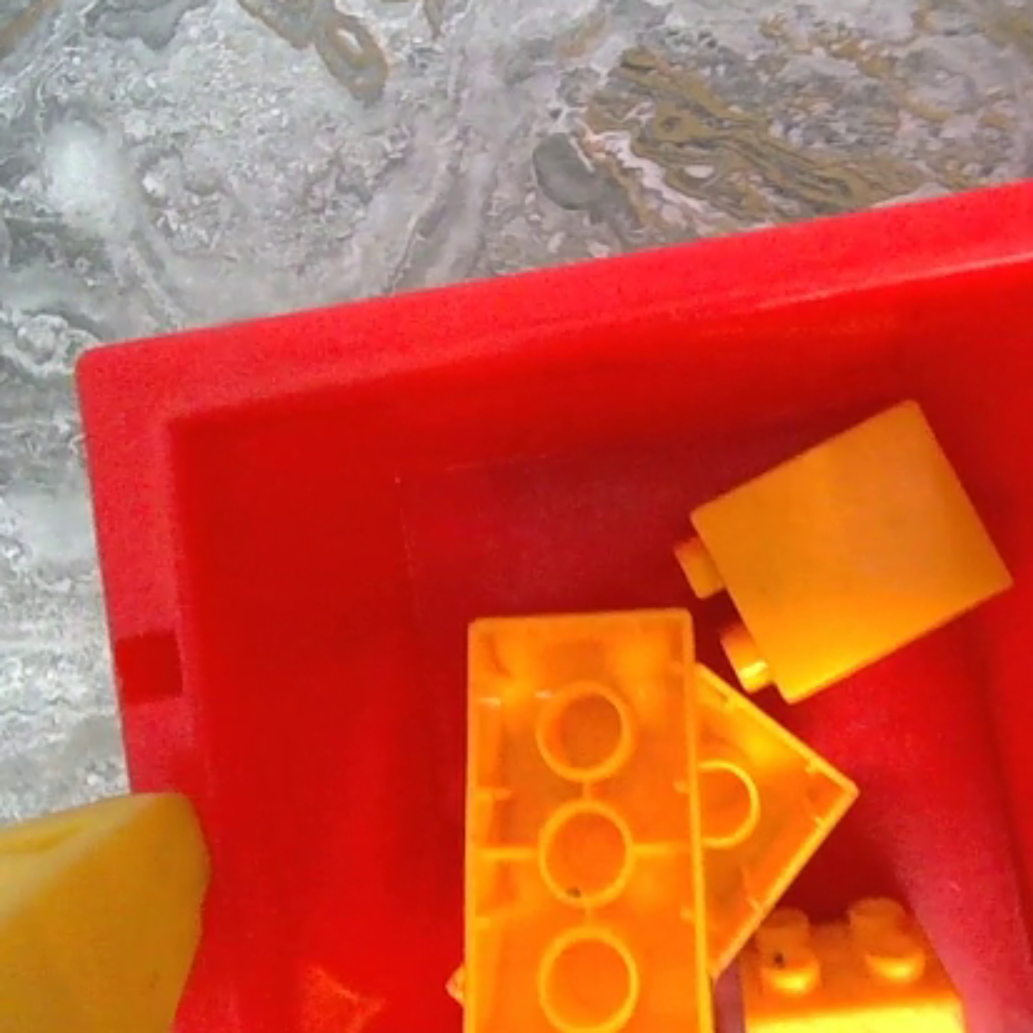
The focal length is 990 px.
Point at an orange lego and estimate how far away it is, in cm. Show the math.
Position in the image: (846, 551)
Opposite edges: (737, 610), (963, 491)
Size in the image = √((963 - 737)² + (610 - 491)²) = 255 px
Actual size ≈ 3.8 cm
Distance = focal length × actual size / size in the image = 990 × 3.8 / 255 = 14.8 cm
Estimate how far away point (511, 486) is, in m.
0.177
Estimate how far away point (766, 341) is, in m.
0.116
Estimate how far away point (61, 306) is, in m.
0.186
